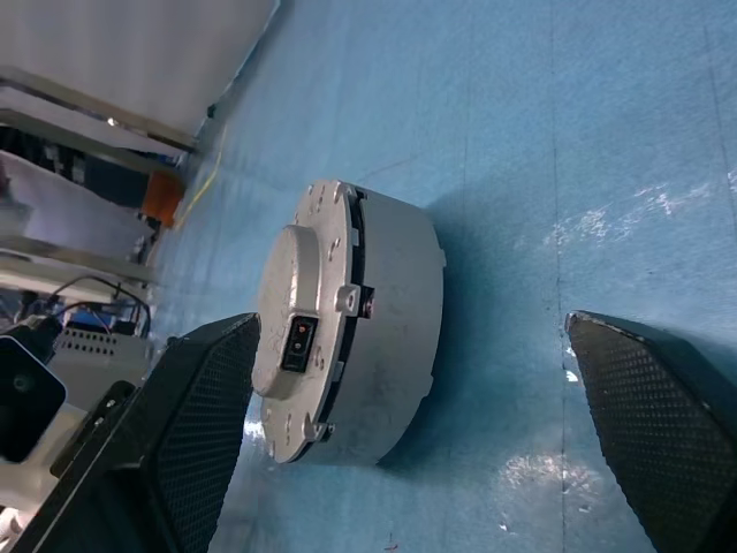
depth from camera for the point at 533,509
Use a full sentence.
Answer:
Looking through the camera, the point at 533,509 is about 4.2 inches away.
Can you tell how far the point at 50,415 is from the camera? Use a full sentence.
Answer:
In camera coordinates, the point at 50,415 has a depth of 8.2 inches.
Say the depth of the point at 158,393. Use a full sentence.
Answer:
Relative to the camera, the point at 158,393 sits at a depth of 2.6 inches.
So how far away from us is the point at 719,379 in this picture? Use a full sentence.
Answer:
The point at 719,379 sits 2.7 inches from the camera.
Out of the point at 553,328 and the point at 405,123, which one is the farther away? Use a full sentence.
Answer:
As for the point at 553,328 and the point at 405,123, the farther away is the point at 405,123.
Range to the point at 556,74? Use a full sentence.
Answer:
The depth of the point at 556,74 is 5.4 inches.
From the point at 553,328, how far is the point at 556,74? Use a full sentence.
Answer:
As the crow flies, the point at 553,328 to the point at 556,74 is 3.1 inches.
